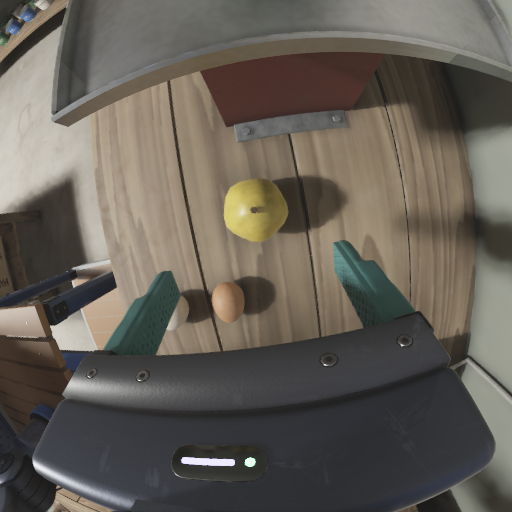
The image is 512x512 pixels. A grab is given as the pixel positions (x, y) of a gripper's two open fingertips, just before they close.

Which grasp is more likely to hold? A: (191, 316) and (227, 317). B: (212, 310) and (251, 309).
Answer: B

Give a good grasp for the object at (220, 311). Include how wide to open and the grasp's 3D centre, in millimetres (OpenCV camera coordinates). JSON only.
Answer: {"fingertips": [[209, 299], [252, 297]], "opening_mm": 60, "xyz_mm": [-34, 57, 329]}

